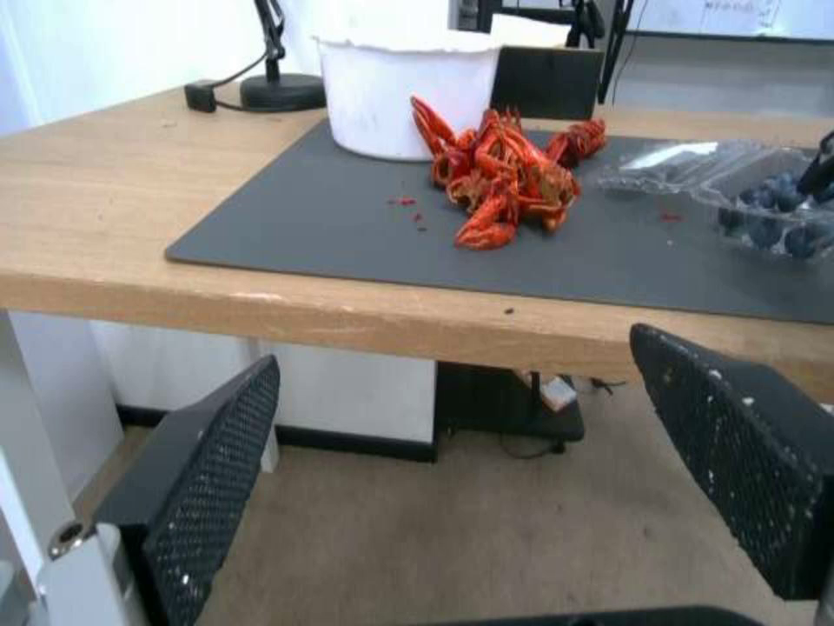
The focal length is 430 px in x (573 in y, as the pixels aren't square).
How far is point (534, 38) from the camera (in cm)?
66.7
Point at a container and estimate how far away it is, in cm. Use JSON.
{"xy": [372, 70], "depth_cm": 41.8}
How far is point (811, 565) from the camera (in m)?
0.07
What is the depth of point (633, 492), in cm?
114.1
